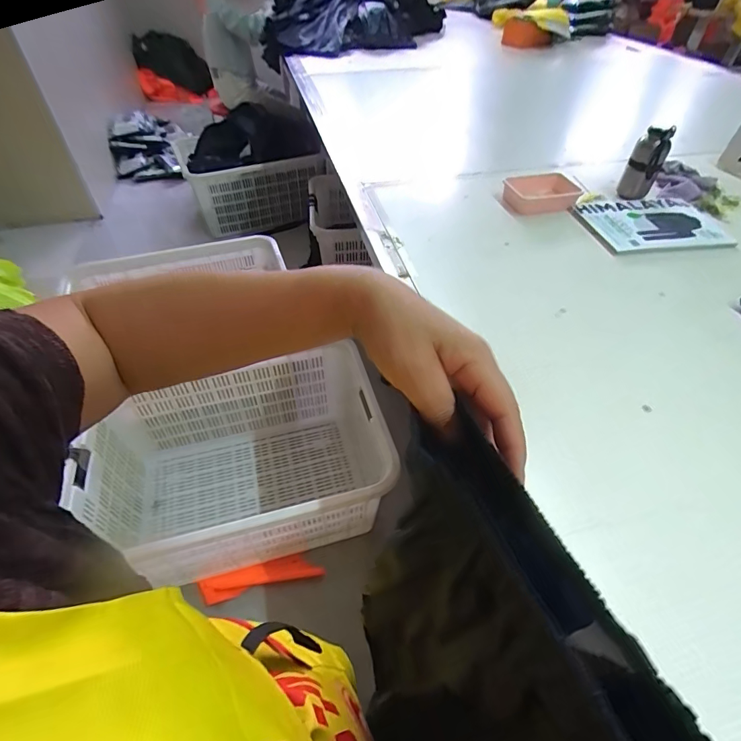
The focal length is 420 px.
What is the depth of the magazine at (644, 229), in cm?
101.6
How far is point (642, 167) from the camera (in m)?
1.032
